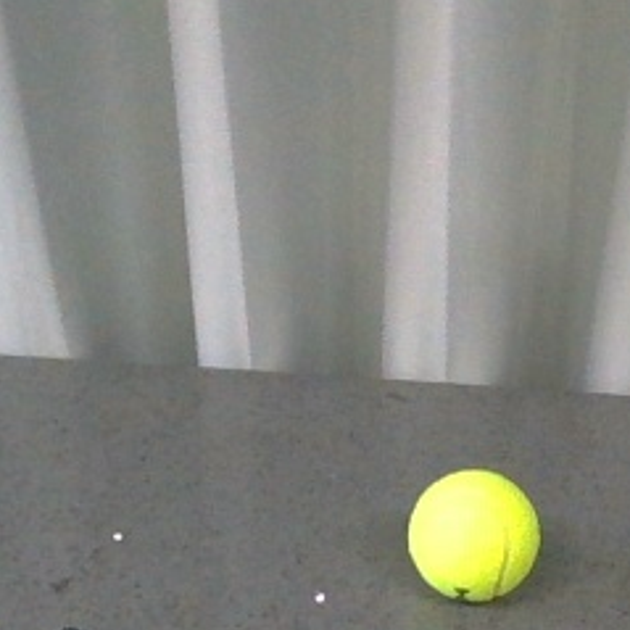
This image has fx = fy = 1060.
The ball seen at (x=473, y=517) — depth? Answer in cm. around 52.3cm
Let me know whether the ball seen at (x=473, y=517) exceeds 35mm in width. yes
